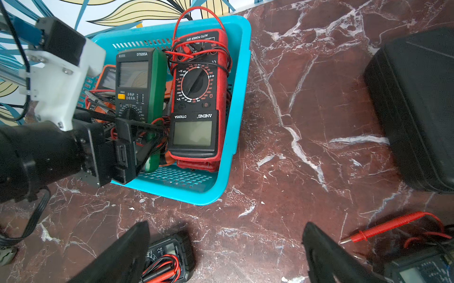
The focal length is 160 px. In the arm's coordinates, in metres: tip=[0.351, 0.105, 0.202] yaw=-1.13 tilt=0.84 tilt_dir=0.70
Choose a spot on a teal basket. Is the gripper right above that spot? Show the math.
Teal basket: pixel (237, 98)
Where the gripper would land: (253, 210)
Error right in the picture ≈ -0.005 m
Error up in the picture ≈ 0.134 m
Picture right, in the arm's axes = (cos(yaw), sin(yaw)) = (cos(-1.13), sin(-1.13)) = (0.427, -0.904)
Picture up, in the arm's axes = (-sin(yaw), cos(yaw)) = (0.904, 0.427)
Move = error right · picture right + error up · picture up = -0.005 · (0.427, -0.904) + 0.134 · (0.904, 0.427) = (0.119, 0.062) m
New position = tip + move = (0.351, 0.105) + (0.119, 0.062) = (0.470, 0.167) m
Length of the move = √(0.119² + 0.062²) = 0.134 m
Lined up (within 0.02 m)? 0.134 ≥ 0.02, so no
